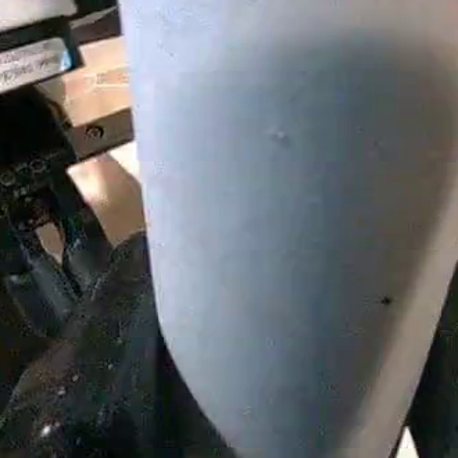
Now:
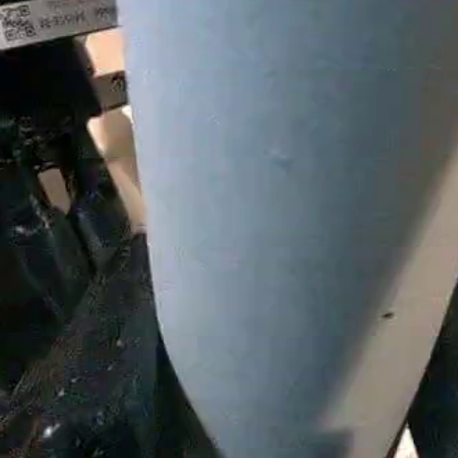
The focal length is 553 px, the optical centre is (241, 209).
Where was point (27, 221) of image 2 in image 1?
[21, 271]
